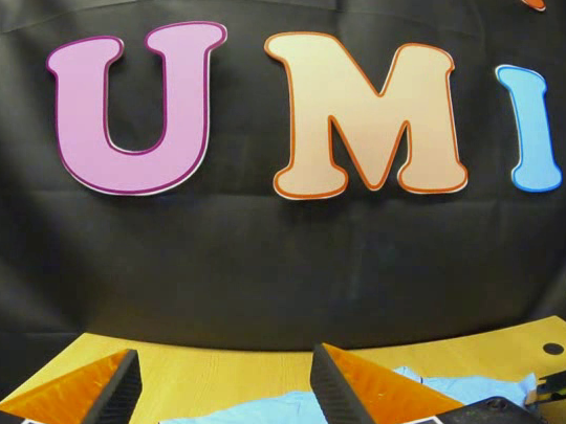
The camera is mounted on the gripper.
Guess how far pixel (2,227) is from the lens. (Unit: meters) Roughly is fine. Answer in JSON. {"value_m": 0.46}
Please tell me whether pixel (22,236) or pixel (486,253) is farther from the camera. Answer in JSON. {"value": "pixel (486,253)"}
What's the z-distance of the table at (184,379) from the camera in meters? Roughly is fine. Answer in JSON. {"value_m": 0.45}
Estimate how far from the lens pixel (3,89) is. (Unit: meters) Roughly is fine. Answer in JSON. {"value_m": 0.42}
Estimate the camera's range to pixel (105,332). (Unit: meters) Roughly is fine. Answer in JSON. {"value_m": 0.53}
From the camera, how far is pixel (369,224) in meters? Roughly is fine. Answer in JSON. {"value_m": 0.51}
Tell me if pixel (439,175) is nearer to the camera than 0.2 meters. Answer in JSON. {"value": false}
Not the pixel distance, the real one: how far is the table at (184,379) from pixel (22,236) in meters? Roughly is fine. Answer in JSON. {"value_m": 0.41}
